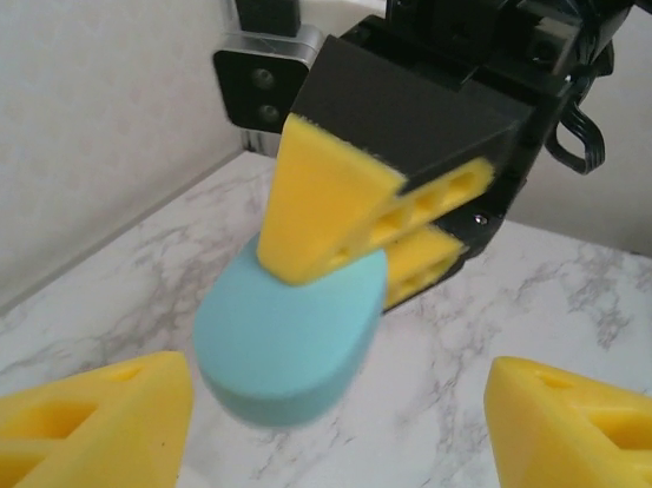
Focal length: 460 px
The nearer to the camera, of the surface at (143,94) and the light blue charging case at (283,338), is the light blue charging case at (283,338).
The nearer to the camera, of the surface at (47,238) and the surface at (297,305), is the surface at (297,305).
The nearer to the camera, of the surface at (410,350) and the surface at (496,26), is the surface at (496,26).
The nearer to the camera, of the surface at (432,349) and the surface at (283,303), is the surface at (283,303).
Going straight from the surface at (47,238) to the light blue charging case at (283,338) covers 23 inches.
